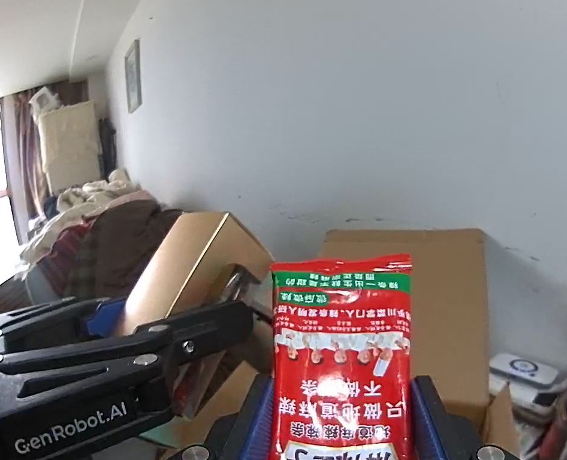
the point at (349, 212) depth value = 26.2 inches
the point at (259, 131) depth value = 33.9 inches
the point at (449, 96) depth value = 17.5 inches
the point at (385, 163) depth value = 22.4 inches
the point at (184, 304) depth value = 5.8 inches
